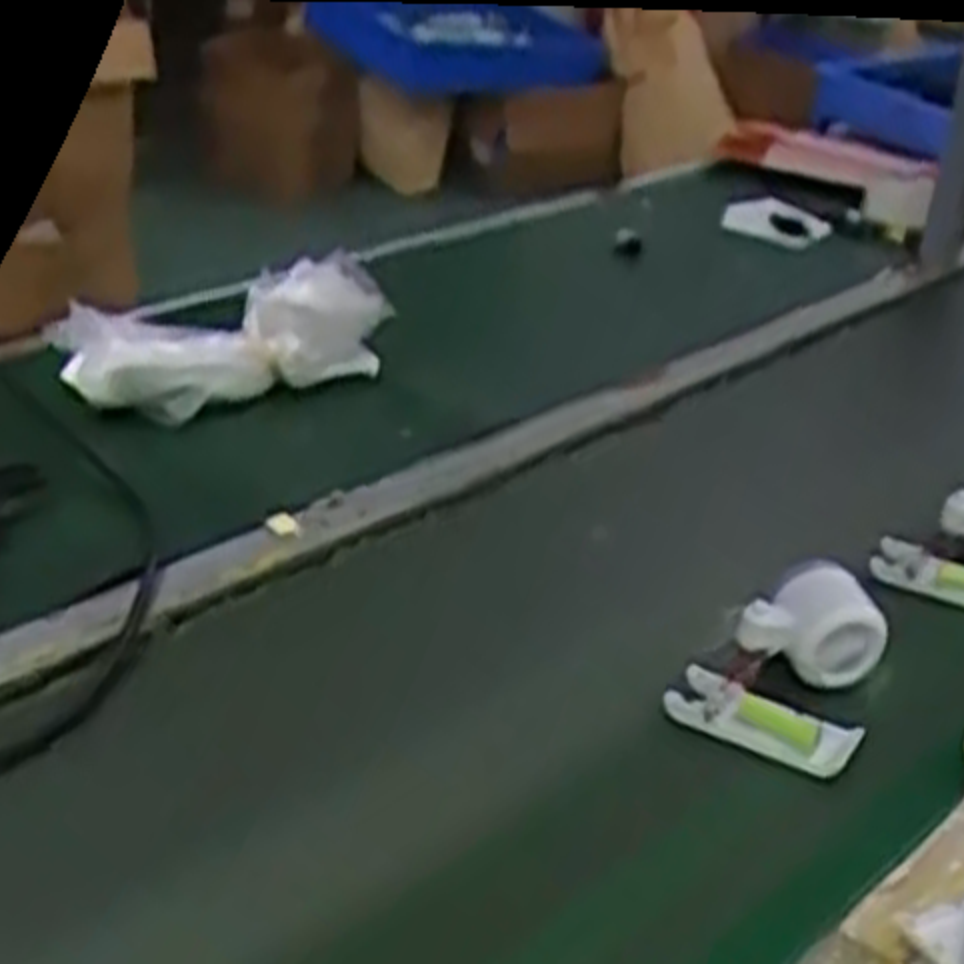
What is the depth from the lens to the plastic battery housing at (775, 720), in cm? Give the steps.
Edges: (668, 688), (850, 758)
True span across the view ≈ 10.7 cm
Span in the image = √((850 − 668)² + (758 − 688)²) = 195 px
Focal length ≈ 1570 px
Distance from the camera = focal length × true span ÷ span in the image = 1570 × 10.7 ÷ 195 = 86.1 cm
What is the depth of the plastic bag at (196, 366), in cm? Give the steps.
Edges: (59, 380), (393, 311)
True span across the view ≈ 23.3 cm
Span in the image = √((393 − 59)² + (380 − 311)²) = 341 px
Distance from the camera = focal length × true span ÷ span in the image = 1570 × 23.3 ÷ 341 = 107.3 cm
